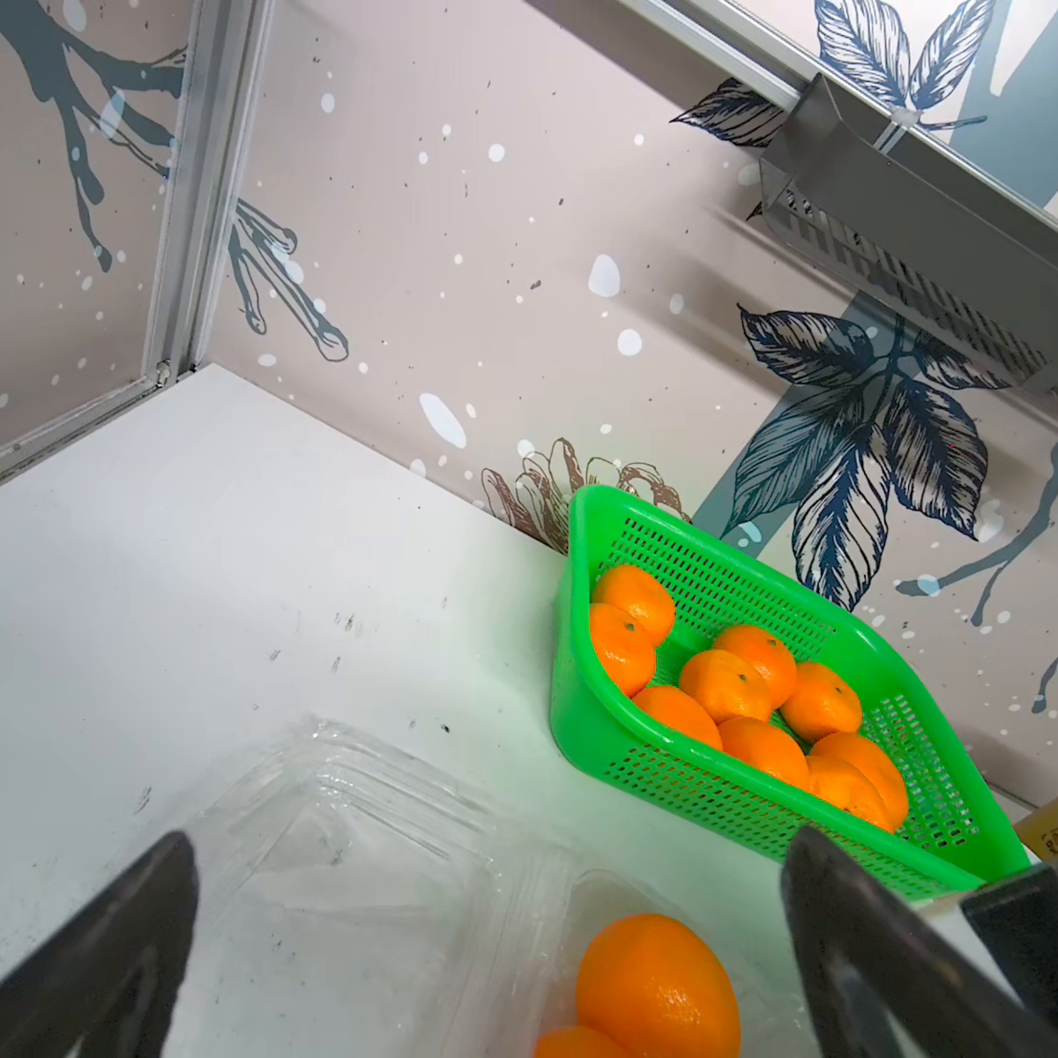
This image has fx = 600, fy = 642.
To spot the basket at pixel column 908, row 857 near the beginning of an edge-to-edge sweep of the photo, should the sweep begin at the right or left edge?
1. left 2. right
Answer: 2. right
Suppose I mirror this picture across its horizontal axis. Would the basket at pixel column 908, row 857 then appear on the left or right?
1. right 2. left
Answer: 1. right
